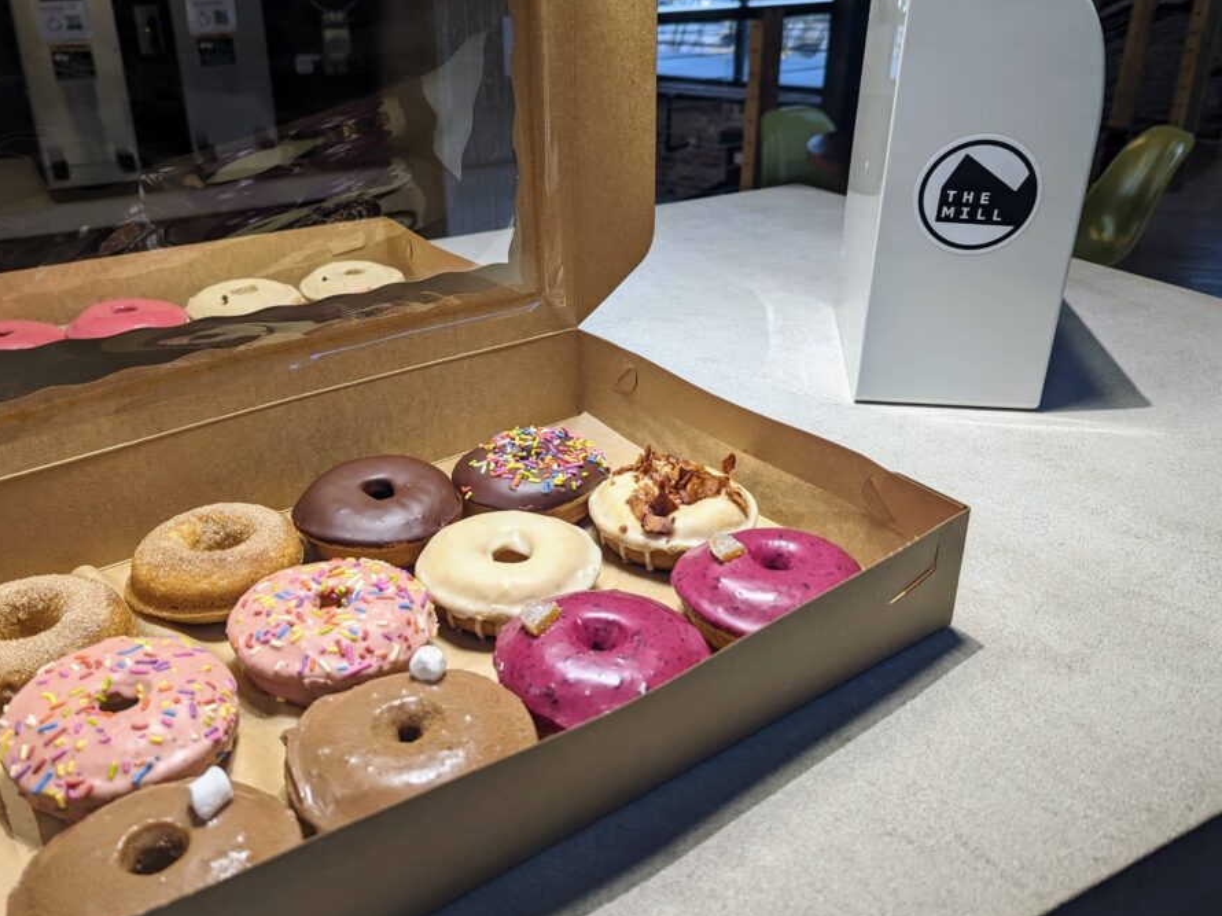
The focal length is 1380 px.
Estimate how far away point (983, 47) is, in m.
0.73
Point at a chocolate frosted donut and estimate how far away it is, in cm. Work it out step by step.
Location: (397, 742)
Edges: (287, 777), (521, 705)
Size in pixels = √((521 − 287)² + (777 − 705)²) = 245 px
Physical size ≈ 8.9 cm
Distance = focal length × physical size ÷ size in pixels = 1380 × 8.9 ÷ 245 = 50.1 cm
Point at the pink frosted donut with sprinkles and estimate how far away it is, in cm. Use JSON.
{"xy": [117, 723], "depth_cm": 51.8}
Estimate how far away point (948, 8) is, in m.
0.72
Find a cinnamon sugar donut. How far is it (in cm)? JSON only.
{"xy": [17, 639], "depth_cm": 58.9}
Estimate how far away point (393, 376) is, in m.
0.72
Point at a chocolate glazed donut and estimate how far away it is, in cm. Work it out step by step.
Location: (378, 510)
Edges: (294, 519), (459, 499)
Size in pixels = √((459 − 294)² + (519 − 499)²) = 166 px
Physical size ≈ 8.0 cm
Distance = focal length × physical size ÷ size in pixels = 1380 × 8.0 ÷ 166 = 66.5 cm
